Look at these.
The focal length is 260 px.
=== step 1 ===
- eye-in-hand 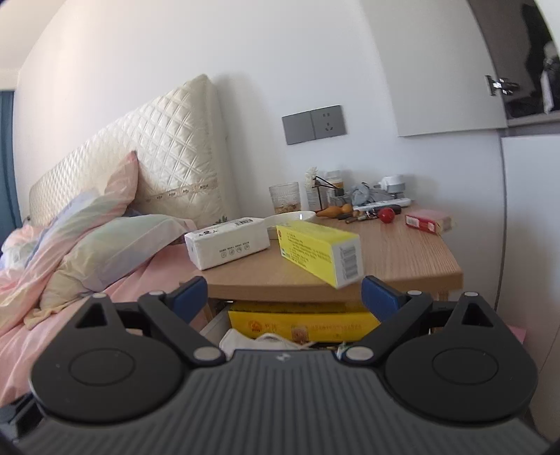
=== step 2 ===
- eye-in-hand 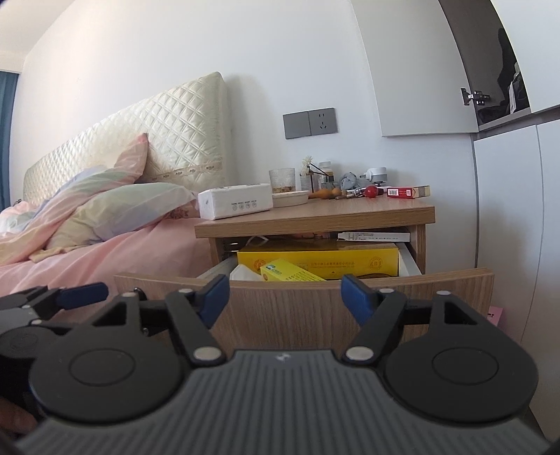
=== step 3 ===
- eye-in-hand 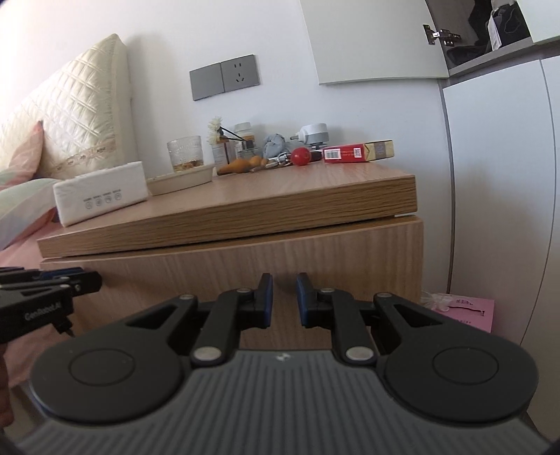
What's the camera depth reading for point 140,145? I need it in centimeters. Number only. 61.9
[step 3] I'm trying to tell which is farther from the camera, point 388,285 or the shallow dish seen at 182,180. shallow dish seen at 182,180
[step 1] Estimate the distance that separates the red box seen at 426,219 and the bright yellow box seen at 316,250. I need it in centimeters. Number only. 21.0
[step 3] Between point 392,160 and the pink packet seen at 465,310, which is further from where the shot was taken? point 392,160
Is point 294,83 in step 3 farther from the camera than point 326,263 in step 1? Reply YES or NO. YES
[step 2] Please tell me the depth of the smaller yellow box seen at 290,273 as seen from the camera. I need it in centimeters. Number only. 34.2
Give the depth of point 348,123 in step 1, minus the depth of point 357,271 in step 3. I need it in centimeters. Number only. 50.8
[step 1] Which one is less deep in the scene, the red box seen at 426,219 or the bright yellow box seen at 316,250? bright yellow box
